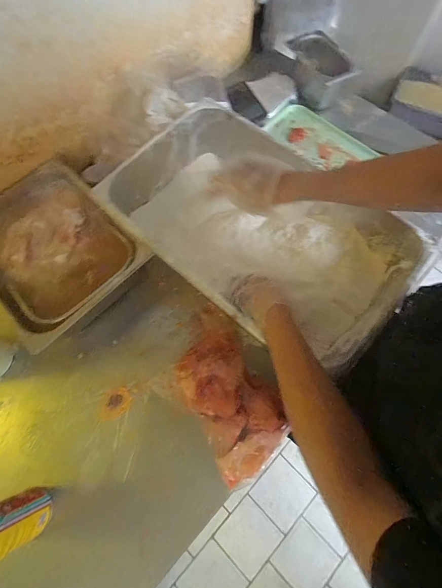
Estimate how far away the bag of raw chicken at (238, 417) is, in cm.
49.1
